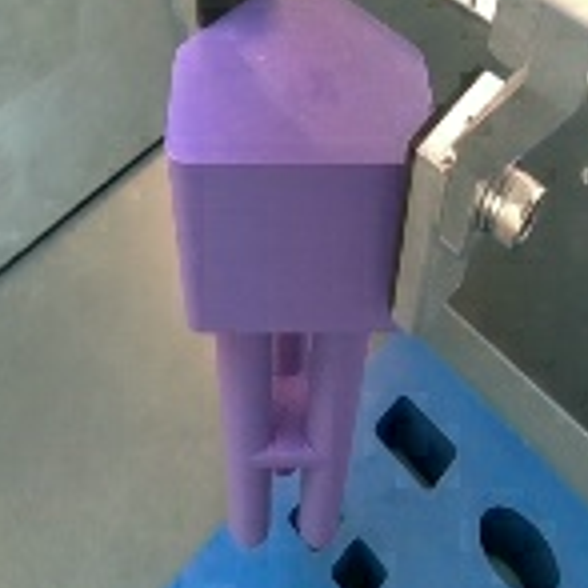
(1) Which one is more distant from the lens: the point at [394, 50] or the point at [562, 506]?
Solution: the point at [562, 506]
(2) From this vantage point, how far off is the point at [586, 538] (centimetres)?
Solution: approximately 33.4 cm
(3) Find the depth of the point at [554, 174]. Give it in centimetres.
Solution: approximately 38.5 cm
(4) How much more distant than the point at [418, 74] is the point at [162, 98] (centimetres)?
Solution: approximately 44.8 cm
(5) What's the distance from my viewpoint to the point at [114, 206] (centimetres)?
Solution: approximately 53.5 cm
